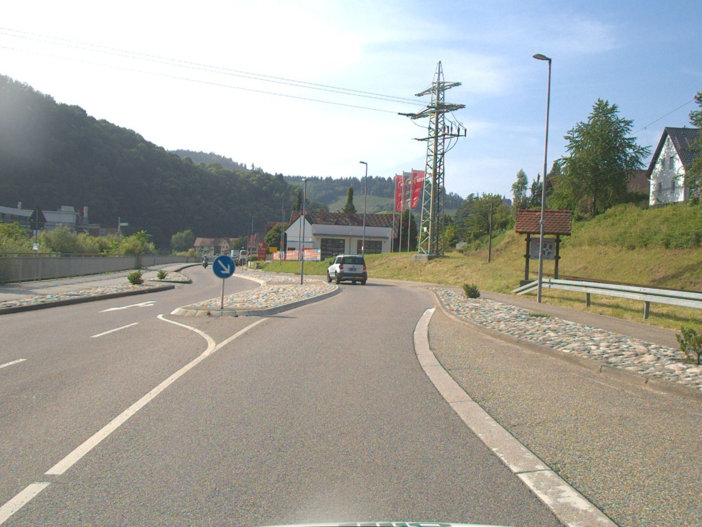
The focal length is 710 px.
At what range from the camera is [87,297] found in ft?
77.7

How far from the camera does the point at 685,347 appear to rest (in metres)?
10.3

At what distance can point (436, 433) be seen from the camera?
6.23m

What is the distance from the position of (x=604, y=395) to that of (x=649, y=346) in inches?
164

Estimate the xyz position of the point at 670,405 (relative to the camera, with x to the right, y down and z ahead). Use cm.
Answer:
(340, 143, 753)

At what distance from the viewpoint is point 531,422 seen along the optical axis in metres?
6.51

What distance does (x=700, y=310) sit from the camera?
1774cm

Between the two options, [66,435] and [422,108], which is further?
[422,108]

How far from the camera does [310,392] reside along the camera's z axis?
318 inches

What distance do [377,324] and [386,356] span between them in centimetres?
534

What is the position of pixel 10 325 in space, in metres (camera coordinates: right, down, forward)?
(-7.30, 1.26, 15.25)

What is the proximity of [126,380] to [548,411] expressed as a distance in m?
4.93

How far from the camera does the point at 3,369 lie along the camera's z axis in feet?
30.8

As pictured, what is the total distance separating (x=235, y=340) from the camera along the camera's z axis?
13.1 metres

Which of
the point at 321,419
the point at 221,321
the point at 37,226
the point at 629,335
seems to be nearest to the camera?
the point at 321,419

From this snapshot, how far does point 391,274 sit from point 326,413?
42.1 metres

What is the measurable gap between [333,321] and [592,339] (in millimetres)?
6465

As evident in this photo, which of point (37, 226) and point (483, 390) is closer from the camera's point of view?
point (483, 390)

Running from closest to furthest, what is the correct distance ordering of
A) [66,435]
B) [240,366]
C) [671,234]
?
1. [66,435]
2. [240,366]
3. [671,234]

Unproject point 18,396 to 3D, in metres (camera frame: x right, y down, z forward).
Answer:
(-3.55, 1.35, 7.61)

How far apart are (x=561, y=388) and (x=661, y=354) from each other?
322 cm

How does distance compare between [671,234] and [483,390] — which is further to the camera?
[671,234]

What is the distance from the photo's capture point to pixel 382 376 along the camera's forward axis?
913 cm
